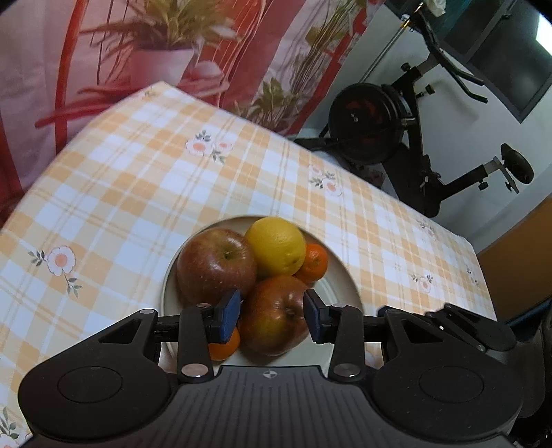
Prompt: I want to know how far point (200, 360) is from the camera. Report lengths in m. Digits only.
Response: 0.066

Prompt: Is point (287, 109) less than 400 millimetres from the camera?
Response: no

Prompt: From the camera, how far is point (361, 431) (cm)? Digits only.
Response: 3.8

